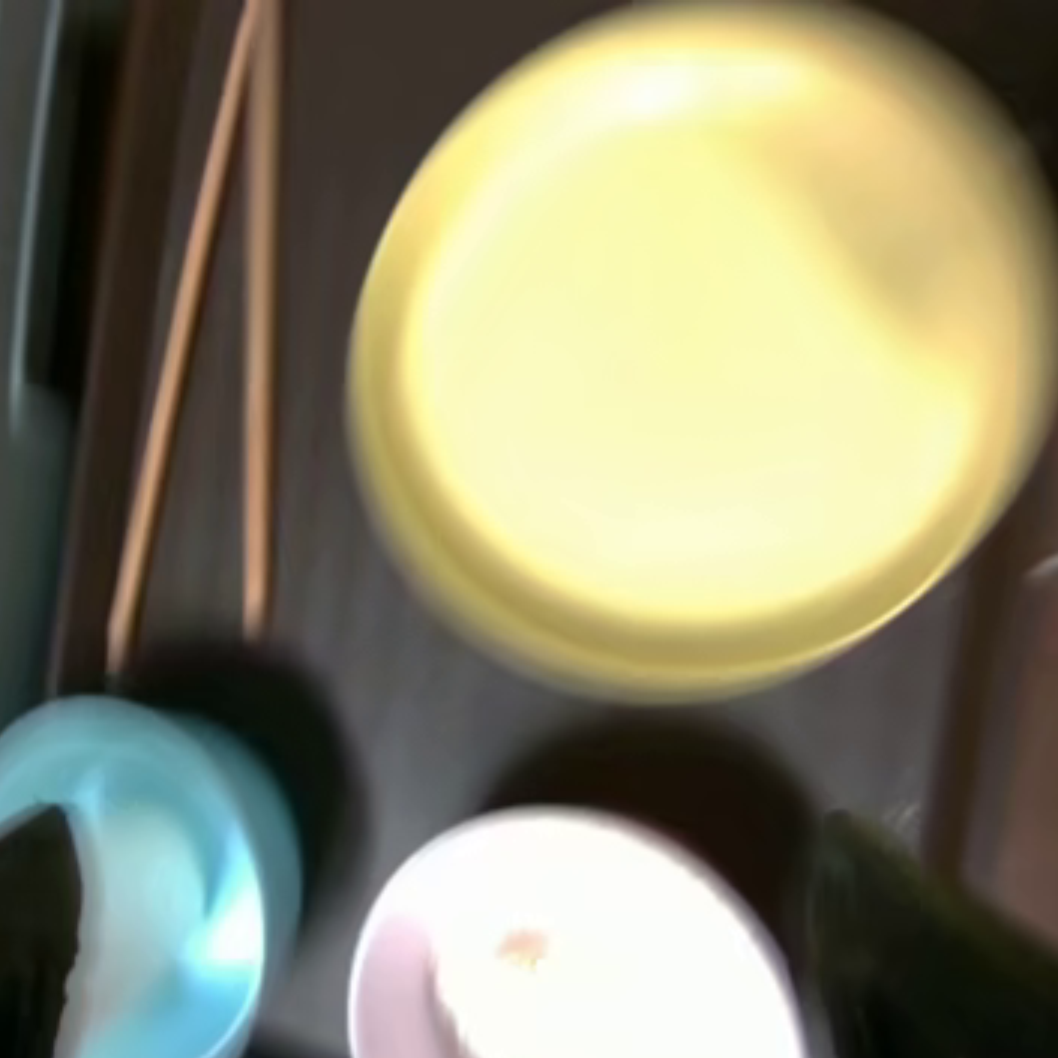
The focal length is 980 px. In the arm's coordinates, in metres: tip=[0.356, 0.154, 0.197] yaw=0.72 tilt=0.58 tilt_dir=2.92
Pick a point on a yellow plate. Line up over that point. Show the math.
Yellow plate: pixel (711, 325)
Going straight down, the gripper lands at: (679, 682)
Gap right in the image ≈ 0.008 m
Gap up in the image ≈ 0.102 m
Image right, in the arm's axes = (cos(yaw), sin(yaw)) = (cos(0.72), sin(0.72)) = (0.752, 0.659)
Image up, in the arm's axes = (-sin(yaw), cos(yaw)) = (-0.659, 0.752)
Move = gap right * image right + gap up * image up = 0.008 * (0.752, 0.659) + 0.102 * (-0.659, 0.752) = (-0.061, 0.082) m
Goal = tip + move = (0.356, 0.154) + (-0.061, 0.082) = (0.295, 0.236) m
Distance to move = sqrt((-0.061)^2 + 0.082^2) = 0.102 m
Already lined up (within 0.02 m)? 0.102 >= 0.02, so no
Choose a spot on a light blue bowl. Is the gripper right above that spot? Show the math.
Light blue bowl: pixel (97, 753)
Going straight down, the gripper lands at: (679, 682)
Gap right in the image ≈ -0.185 m
Gap up in the image ≈ -0.031 m
Image right, in the arm's axes = (cos(yaw), sin(yaw)) = (cos(0.72), sin(0.72)) = (0.752, 0.659)
Image up, in the arm's axes = (-sin(yaw), cos(yaw)) = (-0.659, 0.752)
Move = gap right * image right + gap up * image up = -0.185 * (0.752, 0.659) + (-0.031) * (-0.659, 0.752) = (-0.119, -0.145) m
Goal = tip + move = (0.356, 0.154) + (-0.119, -0.145) = (0.237, 0.009) m
Distance to move = sqrt((-0.119)^2 + (-0.145)^2) = 0.188 m
Lined up (within 0.02 m)? 0.188 >= 0.02, so no
